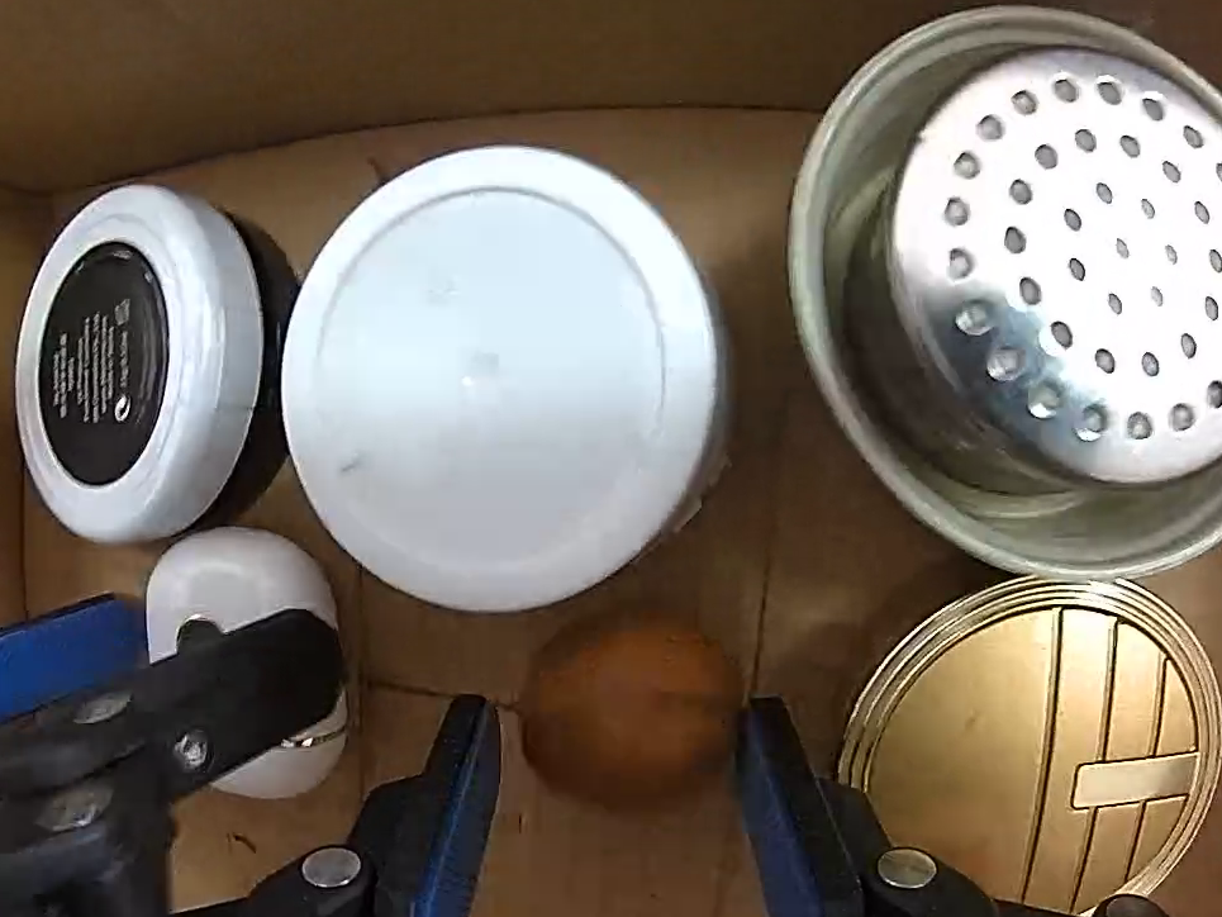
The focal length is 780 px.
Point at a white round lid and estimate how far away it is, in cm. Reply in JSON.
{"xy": [504, 341], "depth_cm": 10.1}
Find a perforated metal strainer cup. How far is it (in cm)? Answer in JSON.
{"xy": [1052, 284], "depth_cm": 6.8}
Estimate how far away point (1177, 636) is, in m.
0.10
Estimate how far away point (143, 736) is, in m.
0.08
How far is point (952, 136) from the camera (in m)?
0.07
